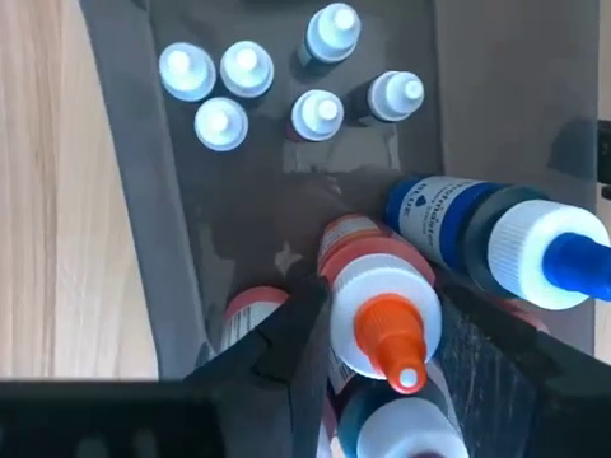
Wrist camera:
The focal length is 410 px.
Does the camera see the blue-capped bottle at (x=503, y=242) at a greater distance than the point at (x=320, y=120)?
no

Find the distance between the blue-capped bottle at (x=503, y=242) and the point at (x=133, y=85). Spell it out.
fifteen centimetres

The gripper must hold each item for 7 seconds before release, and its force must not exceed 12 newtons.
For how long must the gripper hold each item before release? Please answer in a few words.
7 seconds

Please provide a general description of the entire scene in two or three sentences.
A dark gripper reaches in from the bottom of the view, with a bottle that has a white cap and an orange tip between its jaws. Several small bottles with pale caps and a few larger bottles are grouped in a grey container. The container rests on a light, wood-grained surface.

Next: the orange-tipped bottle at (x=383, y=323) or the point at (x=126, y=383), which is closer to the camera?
the point at (x=126, y=383)

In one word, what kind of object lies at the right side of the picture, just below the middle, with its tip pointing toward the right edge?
Bottle

